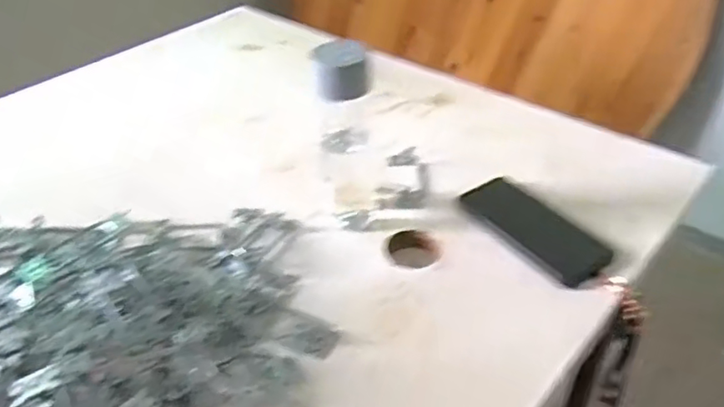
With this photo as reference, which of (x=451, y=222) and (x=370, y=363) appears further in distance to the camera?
(x=451, y=222)

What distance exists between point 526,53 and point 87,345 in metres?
1.244

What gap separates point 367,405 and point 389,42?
122.6 centimetres

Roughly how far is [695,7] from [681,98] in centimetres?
20.0

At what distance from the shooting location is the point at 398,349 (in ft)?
1.694

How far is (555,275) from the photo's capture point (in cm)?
57.0

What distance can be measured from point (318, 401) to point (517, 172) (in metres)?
0.381

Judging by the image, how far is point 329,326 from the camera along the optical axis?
0.537 metres

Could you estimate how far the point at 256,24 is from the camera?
1.064 m

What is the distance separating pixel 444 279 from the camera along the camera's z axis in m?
0.578

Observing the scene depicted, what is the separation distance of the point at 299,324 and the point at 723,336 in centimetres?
133.5

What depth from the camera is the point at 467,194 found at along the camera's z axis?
67.0cm

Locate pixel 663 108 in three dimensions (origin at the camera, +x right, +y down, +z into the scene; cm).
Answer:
(68.5, -21.7, 134.2)

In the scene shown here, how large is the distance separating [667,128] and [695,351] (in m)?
0.560

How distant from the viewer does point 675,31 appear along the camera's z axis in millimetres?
1266

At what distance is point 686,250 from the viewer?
4.819 feet

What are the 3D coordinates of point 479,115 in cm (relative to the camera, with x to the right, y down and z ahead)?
(16.3, -12.3, 82.3)

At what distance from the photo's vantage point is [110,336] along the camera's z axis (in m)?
0.495

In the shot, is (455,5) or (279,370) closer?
(279,370)

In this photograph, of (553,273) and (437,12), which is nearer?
(553,273)

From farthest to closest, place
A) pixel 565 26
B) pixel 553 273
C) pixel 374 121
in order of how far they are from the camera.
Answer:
1. pixel 565 26
2. pixel 374 121
3. pixel 553 273

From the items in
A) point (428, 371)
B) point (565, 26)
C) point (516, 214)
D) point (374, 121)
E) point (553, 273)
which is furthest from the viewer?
point (565, 26)

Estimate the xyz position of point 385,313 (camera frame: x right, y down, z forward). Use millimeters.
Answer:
(22, 102, 549)
